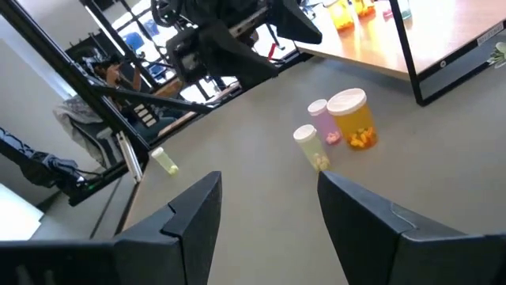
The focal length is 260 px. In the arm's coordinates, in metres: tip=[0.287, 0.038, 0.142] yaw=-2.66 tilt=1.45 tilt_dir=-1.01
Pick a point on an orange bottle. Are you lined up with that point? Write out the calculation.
Orange bottle: pixel (354, 119)
Going straight down, the gripper lands: below the picture
Offset right in the picture ~ 0.065 m
Offset up in the picture ~ 0.180 m
Picture right, in the arm's axes = (cos(yaw), sin(yaw)) = (cos(-2.66), sin(-2.66)) = (-0.886, -0.463)
Picture up, in the arm's axes = (-sin(yaw), cos(yaw)) = (0.463, -0.886)
Move = offset right * picture right + offset up * picture up = 0.065 * (-0.886, -0.463) + 0.180 * (0.463, -0.886) = (0.026, -0.190) m
New position = tip + move = (0.287, 0.038) + (0.026, -0.190) = (0.313, -0.152) m
Distance to move = sqrt(0.026**2 + (-0.190)**2) = 0.192 m
Lined up (within 0.02 m)? 0.192 >= 0.02, so no
